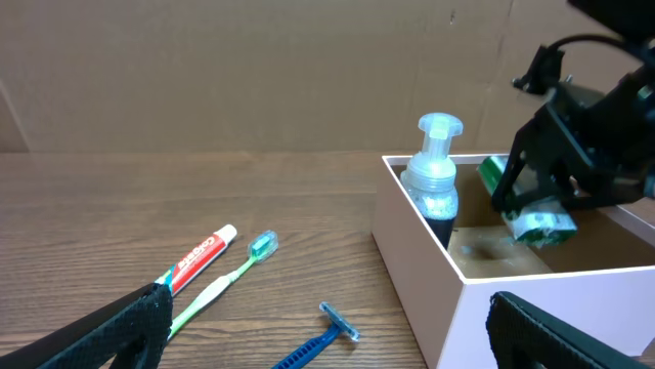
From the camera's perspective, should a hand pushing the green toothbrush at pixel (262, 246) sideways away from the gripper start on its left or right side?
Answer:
right
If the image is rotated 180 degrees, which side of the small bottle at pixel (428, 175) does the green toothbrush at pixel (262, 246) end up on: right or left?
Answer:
right
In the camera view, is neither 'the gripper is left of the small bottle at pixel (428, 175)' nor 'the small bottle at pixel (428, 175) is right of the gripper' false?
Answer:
yes
